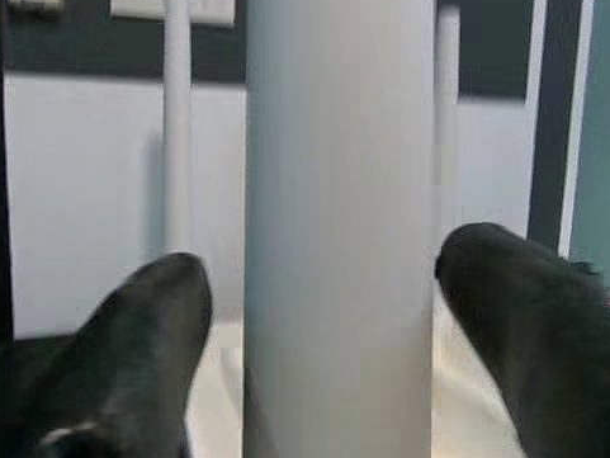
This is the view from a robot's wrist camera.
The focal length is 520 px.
Q: How far from the camera would you say the surface at column 142, row 317 is? In centimetres, please.
A: 7.9 cm
Q: The surface at column 377, row 339 closer than 4.4 cm to the lens? Write 1 for yes and 0 for no.
A: 0
Q: Say how far the surface at column 377, row 339 is from the surface at column 407, row 325. In centimetres, please.
A: 0.6 cm
Q: Need the farther of the surface at column 382, row 168 and the surface at column 519, row 155 from the camera.
A: the surface at column 519, row 155
Q: how about the surface at column 497, row 254, is it farther than 5 cm from the camera
Write 1 for yes and 0 for no.
A: 1
Q: What distance is there between the surface at column 532, row 317 and the surface at column 142, row 317? In centimetres, please.
A: 5.7 cm
Q: What's the depth of the surface at column 532, row 317 in this frame? In centimetres, please.
A: 7.4 cm
